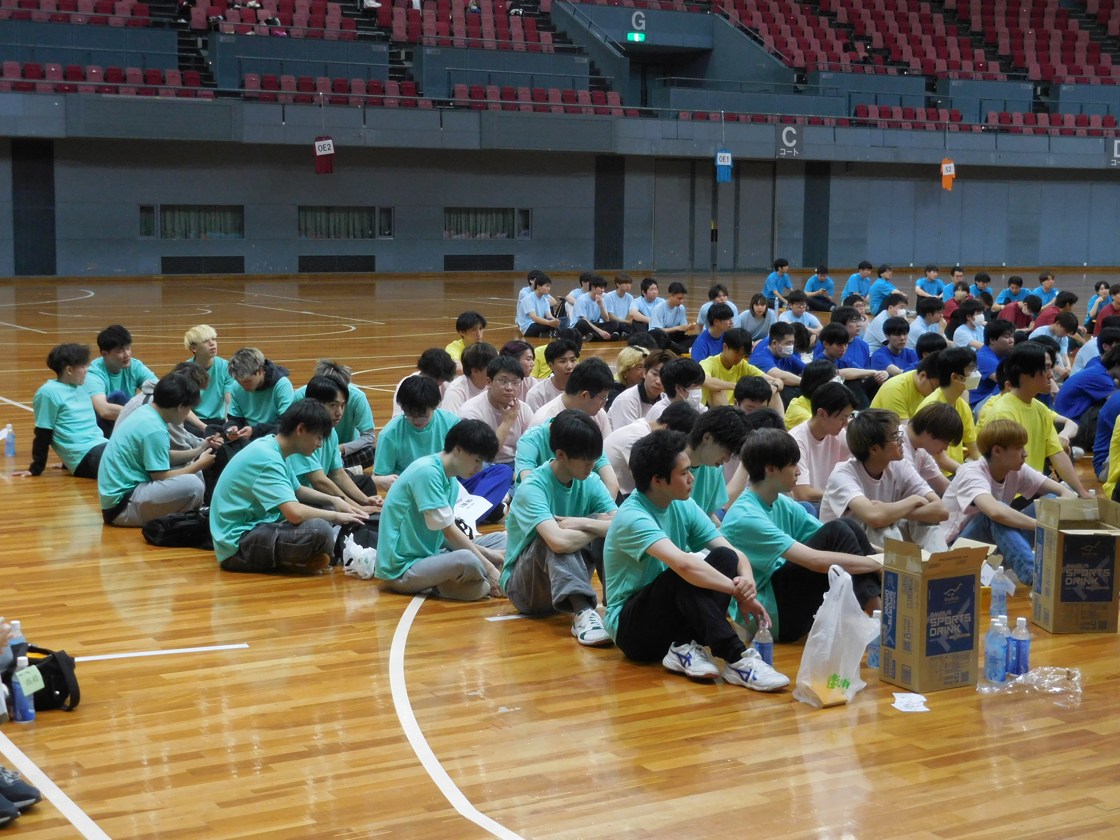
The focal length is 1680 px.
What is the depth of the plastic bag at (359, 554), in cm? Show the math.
Opposite edges: (352, 533), (352, 573)
Actual span: about 18.1 cm
Apparent span = 573 - 533 = 40 px
Distance from the camera = focal length * actual span / apparent span = 1680 * 18.1 / 40 = 760.2 cm
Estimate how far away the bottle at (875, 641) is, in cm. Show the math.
Opposite edges: (875, 609), (872, 668)
Actual span: about 21.4 cm
Apparent span = sqrt((875 - 872)^2 + (668 - 609)^2) = 59 px
Distance from the camera = focal length * actual span / apparent span = 1680 * 21.4 / 59 = 609.4 cm
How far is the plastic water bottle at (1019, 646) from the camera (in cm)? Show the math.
Opposite edges: (1021, 616), (1016, 676)
Actual span: about 21.4 cm
Apparent span = sqrt((1021 - 1016)^2 + (676 - 616)^2) = 60 px
Distance from the camera = focal length * actual span / apparent span = 1680 * 21.4 / 60 = 599.2 cm
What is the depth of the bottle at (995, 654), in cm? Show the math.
Opposite edges: (998, 618), (993, 682)
Actual span: about 22.8 cm
Apparent span = sqrt((998 - 993)^2 + (682 - 618)^2) = 64 px
Distance from the camera = focal length * actual span / apparent span = 1680 * 22.8 / 64 = 598.5 cm
